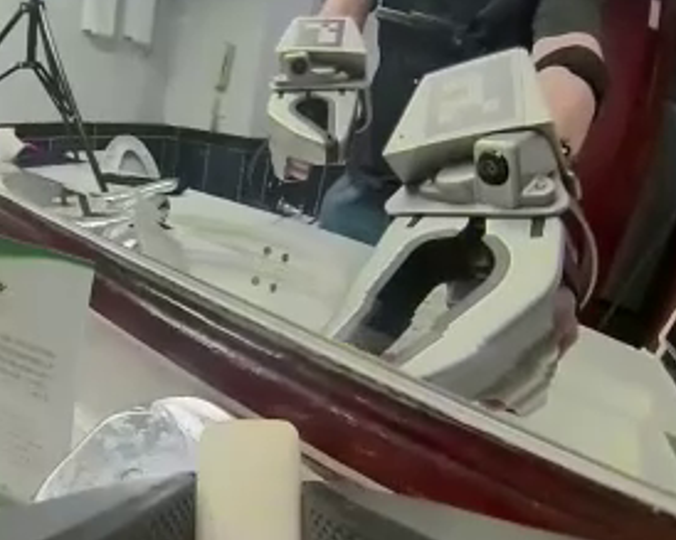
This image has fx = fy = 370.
> Compute the norm of the vector from the point at (526, 351) to the soap at pixel (250, 519). I need it in millimeters.
132
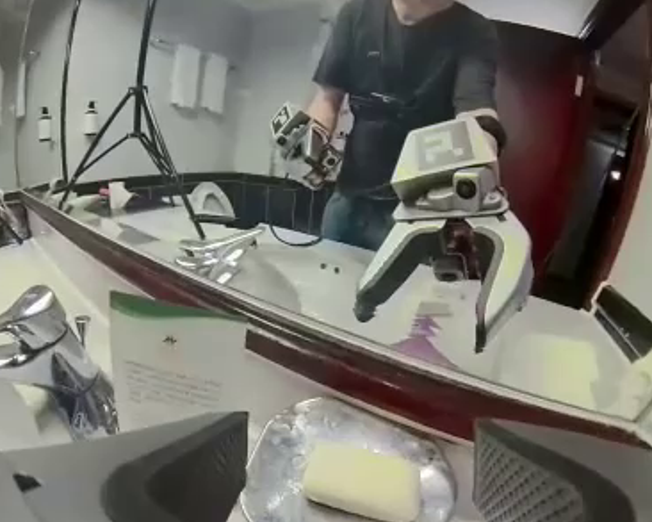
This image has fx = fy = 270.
> Compute the norm of the vector from the point at (305, 93) to the point at (186, 148). I need it in millimeters.
845
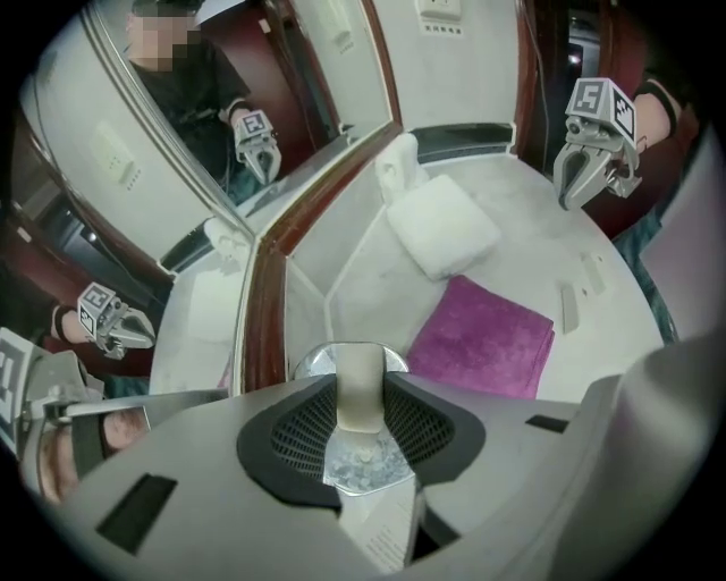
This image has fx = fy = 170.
> Compute the norm of the vector from the point at (376, 405) to the silver soap dish at pixel (391, 359). I need it in millimeters.
35
